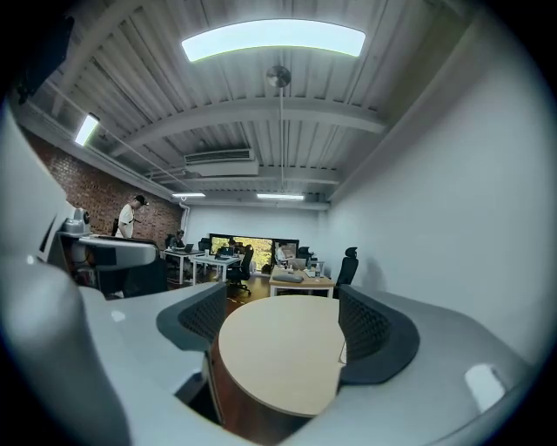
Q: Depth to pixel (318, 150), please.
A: roughly 225.8 cm
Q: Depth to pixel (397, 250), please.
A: roughly 124.3 cm
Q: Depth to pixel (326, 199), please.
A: roughly 386.8 cm
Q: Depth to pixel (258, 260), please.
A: roughly 466.9 cm
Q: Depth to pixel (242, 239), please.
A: roughly 472.2 cm
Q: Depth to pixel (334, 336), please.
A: roughly 50.8 cm
